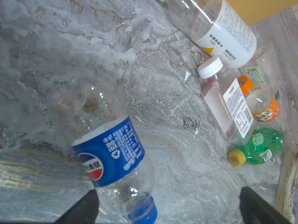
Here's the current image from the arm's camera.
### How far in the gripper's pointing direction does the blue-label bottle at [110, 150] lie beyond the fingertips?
3 centimetres

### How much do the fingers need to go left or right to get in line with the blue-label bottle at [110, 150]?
left by 5 centimetres

